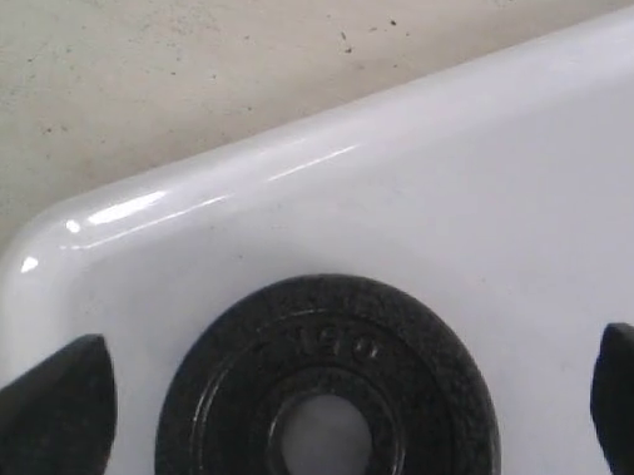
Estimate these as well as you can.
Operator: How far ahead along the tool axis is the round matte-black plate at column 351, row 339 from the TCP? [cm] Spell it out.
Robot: Four centimetres
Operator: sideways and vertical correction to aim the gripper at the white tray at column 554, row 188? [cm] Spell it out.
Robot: Right six centimetres / up one centimetre
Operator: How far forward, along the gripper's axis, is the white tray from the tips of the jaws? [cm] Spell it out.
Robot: Eight centimetres
